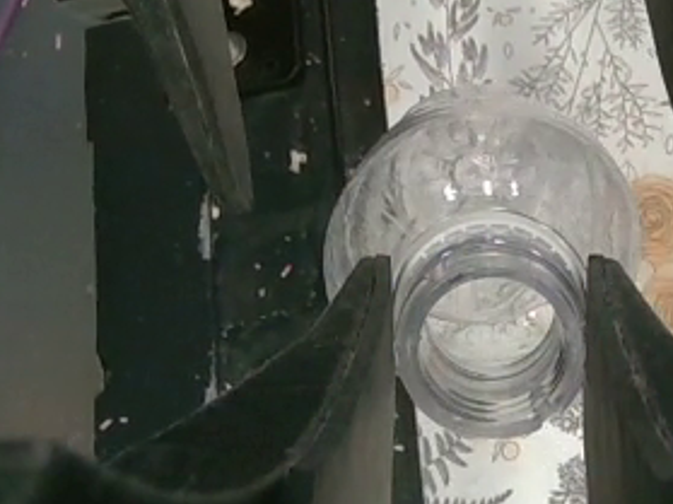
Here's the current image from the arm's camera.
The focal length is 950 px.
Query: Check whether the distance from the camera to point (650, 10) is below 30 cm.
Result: Yes.
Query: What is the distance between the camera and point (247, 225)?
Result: About 45.9 cm.
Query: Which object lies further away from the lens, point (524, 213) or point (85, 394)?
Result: Point (85, 394).
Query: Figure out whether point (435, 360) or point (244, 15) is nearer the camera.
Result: Point (435, 360).
